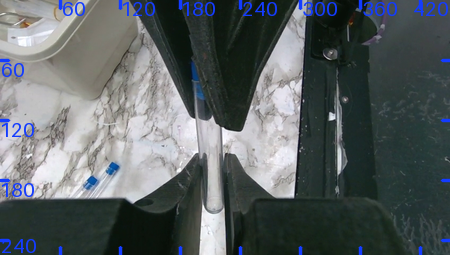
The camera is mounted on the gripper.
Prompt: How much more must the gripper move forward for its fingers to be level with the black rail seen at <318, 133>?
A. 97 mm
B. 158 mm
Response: B.

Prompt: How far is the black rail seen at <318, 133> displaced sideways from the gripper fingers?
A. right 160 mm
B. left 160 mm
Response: A.

